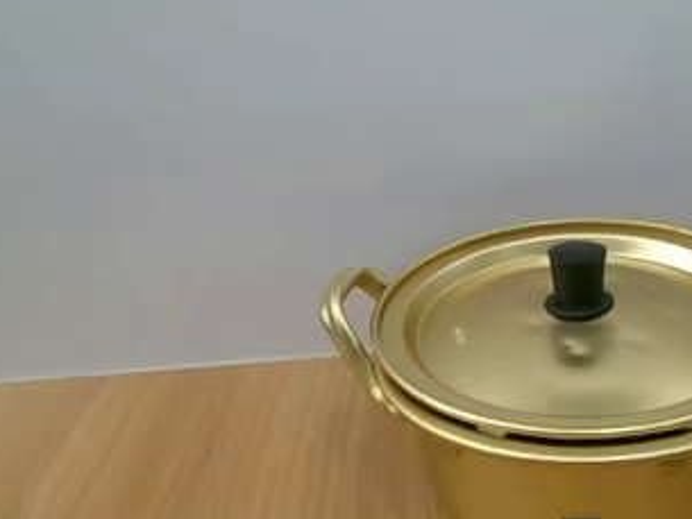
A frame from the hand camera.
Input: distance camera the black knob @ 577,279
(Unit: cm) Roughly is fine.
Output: 34 cm
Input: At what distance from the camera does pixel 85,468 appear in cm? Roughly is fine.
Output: 43 cm
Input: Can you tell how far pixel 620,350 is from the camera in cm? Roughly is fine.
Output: 32 cm
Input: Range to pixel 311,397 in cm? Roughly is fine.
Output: 47 cm
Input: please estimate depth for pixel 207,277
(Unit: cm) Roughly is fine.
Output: 50 cm
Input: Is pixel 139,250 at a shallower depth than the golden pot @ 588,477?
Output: no
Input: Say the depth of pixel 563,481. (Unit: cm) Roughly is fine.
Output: 29 cm
